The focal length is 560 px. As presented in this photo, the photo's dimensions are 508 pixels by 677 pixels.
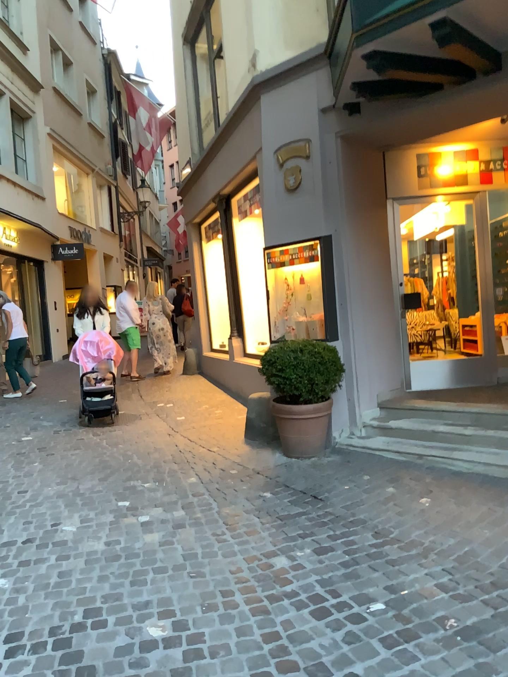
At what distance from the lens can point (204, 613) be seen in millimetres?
2492

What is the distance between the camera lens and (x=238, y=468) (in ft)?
15.2

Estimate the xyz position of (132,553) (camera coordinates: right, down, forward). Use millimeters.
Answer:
(-668, 1228, 3117)

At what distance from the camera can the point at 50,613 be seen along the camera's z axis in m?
2.54

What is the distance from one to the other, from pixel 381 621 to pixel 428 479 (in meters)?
1.91

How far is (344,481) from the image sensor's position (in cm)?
417

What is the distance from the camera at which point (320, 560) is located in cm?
294

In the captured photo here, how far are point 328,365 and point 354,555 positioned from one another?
6.46 ft

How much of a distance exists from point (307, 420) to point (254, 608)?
2.31 metres

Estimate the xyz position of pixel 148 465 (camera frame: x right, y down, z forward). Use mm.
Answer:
(-887, 1139, 4770)

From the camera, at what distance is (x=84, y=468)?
15.5ft

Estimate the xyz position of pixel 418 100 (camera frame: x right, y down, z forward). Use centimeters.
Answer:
(130, -182, 443)

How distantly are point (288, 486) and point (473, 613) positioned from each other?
186 centimetres

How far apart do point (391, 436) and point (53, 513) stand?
9.22 feet

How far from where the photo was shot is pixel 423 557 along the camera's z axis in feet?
9.57

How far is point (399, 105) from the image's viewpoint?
4516 mm

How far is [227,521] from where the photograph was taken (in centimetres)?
354
